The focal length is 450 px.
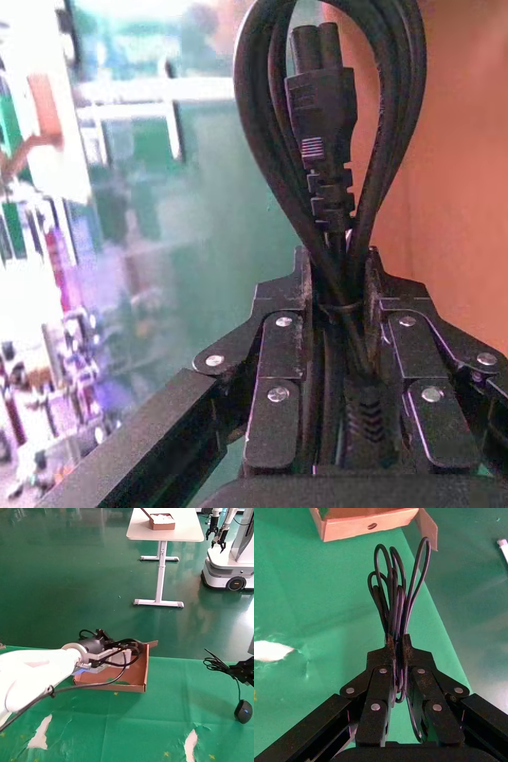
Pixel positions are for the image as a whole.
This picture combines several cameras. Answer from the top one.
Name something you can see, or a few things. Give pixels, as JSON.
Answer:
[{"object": "power cord", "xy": [326, 137]}]

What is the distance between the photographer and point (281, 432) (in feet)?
0.275

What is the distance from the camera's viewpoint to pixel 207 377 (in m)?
0.102

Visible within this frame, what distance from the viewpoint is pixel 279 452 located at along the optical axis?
0.262 feet

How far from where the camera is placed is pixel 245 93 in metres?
0.127

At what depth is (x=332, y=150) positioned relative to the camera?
0.437ft

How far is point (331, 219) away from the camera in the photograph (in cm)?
13.9
